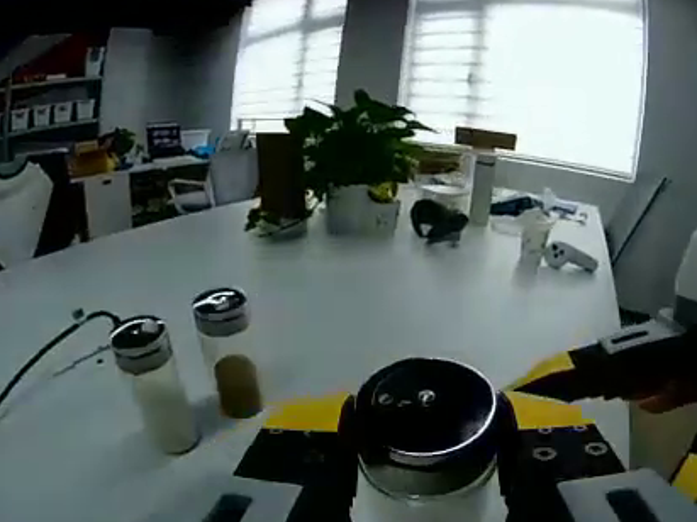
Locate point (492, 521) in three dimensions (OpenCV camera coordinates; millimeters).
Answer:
(98, 209, 210)

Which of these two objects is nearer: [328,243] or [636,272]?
[328,243]

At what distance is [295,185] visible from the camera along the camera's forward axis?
1.016 metres

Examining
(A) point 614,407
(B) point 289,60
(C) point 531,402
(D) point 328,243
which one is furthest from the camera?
(B) point 289,60

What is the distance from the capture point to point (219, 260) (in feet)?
2.423

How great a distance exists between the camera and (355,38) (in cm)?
255.1

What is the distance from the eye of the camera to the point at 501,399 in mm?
100

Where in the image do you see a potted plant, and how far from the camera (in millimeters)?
[360,166], 866 millimeters

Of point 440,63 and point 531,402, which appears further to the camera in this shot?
point 440,63

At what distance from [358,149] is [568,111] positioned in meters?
1.725

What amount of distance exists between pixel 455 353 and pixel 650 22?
229.4 centimetres

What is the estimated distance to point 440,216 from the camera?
35.26 inches

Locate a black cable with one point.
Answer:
(11,385)

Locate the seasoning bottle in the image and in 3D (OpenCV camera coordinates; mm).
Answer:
(426, 463), at (19, 58, 89)

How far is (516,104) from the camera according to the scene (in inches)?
77.60

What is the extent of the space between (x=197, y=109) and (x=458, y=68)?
372.3 centimetres

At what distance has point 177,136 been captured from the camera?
2.880 metres

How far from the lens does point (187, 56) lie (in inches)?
170.04

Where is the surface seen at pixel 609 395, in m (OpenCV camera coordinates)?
(0.154, 0.088, 0.165)

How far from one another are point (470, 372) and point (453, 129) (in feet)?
8.172
